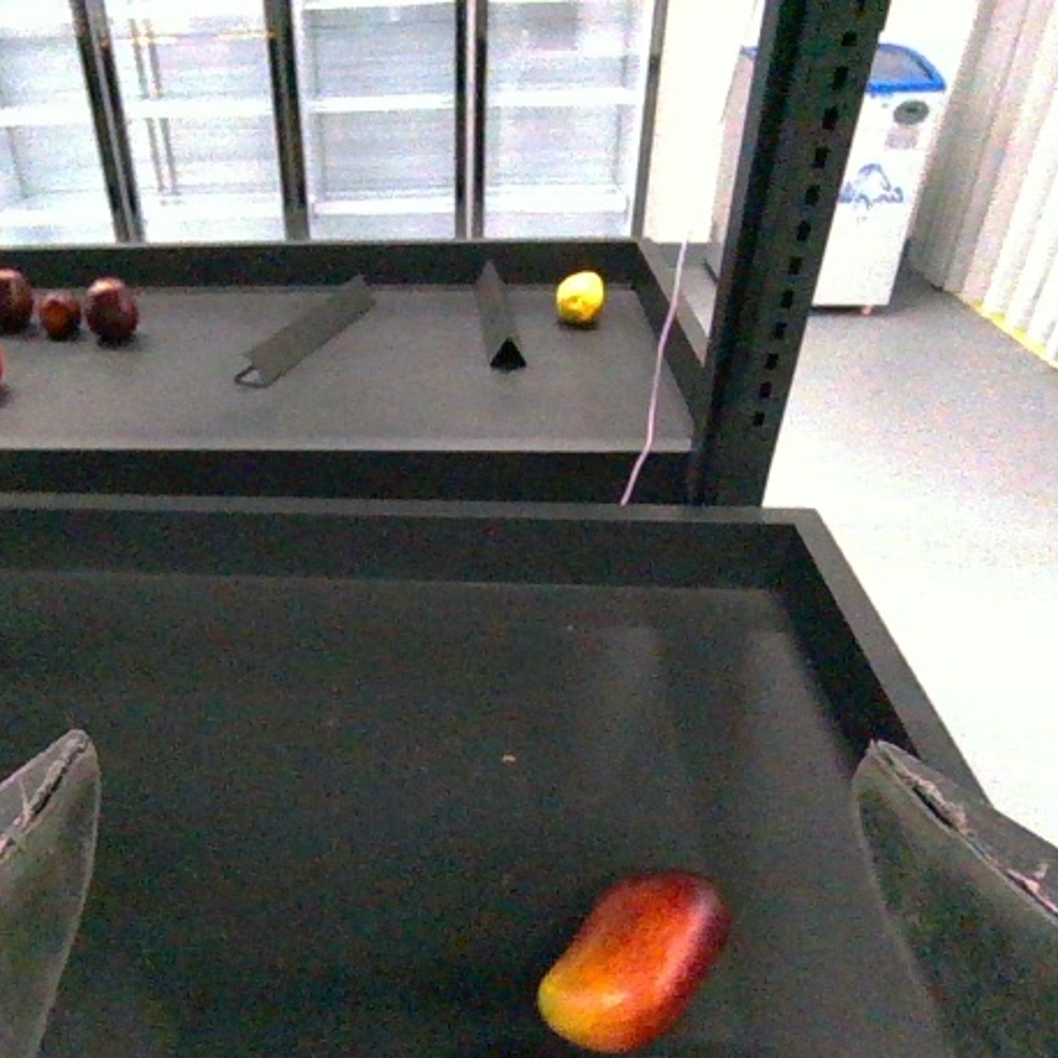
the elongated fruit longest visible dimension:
110 mm.
